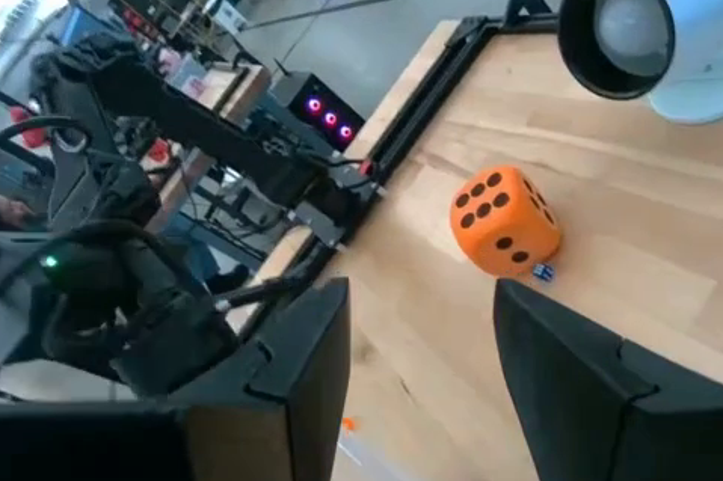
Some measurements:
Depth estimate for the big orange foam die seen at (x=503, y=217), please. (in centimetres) 44.6 centimetres
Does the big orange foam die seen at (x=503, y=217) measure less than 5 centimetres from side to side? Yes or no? no
